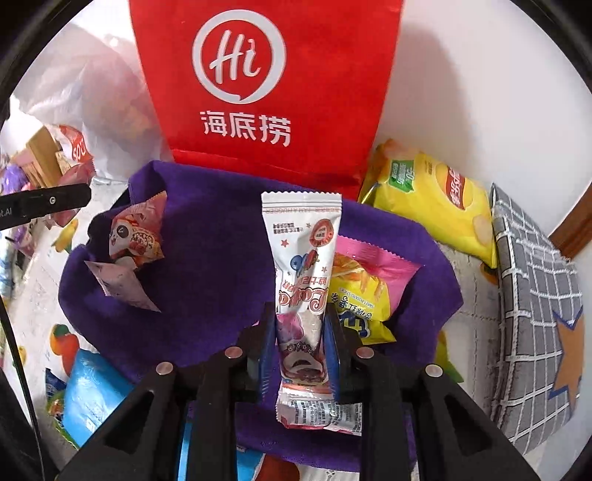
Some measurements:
### Distance from the panda packet at x=134, y=236 to the yellow chip bag at x=436, y=199? Answer in inches. Reply in plain English.
Roughly 11.3 in.

### Give the depth of point x=355, y=271 relative to the camera. Answer in inches. Reply in plain English.
Roughly 5.2 in from the viewpoint.

### Which object, the small white packet at x=118, y=285 or the yellow chip bag at x=436, y=199, has more distance to the camera? Reply in plain English.
The yellow chip bag is further away.

### Quick sanity check: the panda packet at x=134, y=236 more than 5 in out from the camera? (yes/no)
Yes

### Give the depth of point x=475, y=379 relative to the camera. Answer in inches. Reply in plain English.
5.7 in from the camera.

### Which of the two, point x=255, y=77 or point x=234, y=228, is further from the camera? Reply in plain English.
Point x=234, y=228, by depth.

### Can you tell how far point x=369, y=182 is from the camera? Answer in inches. Reply in plain English.
8.4 in.

